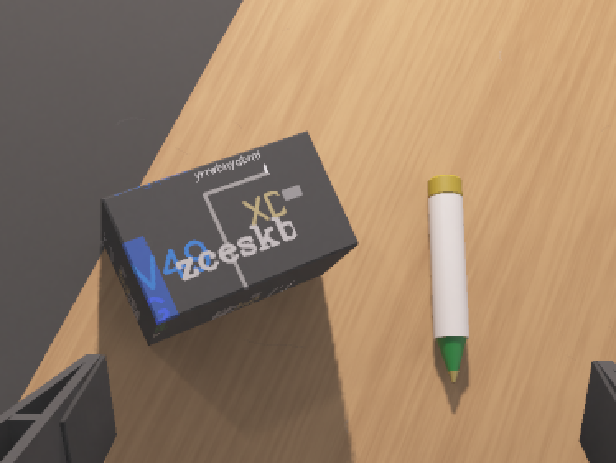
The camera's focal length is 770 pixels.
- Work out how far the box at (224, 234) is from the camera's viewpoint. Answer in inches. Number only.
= 10.7
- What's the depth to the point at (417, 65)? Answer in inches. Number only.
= 14.8
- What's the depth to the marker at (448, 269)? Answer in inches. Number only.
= 13.1
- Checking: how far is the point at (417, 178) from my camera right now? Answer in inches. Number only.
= 14.1
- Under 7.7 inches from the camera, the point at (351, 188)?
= No
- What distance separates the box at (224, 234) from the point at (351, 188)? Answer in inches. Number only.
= 3.6
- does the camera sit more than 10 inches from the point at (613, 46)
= Yes
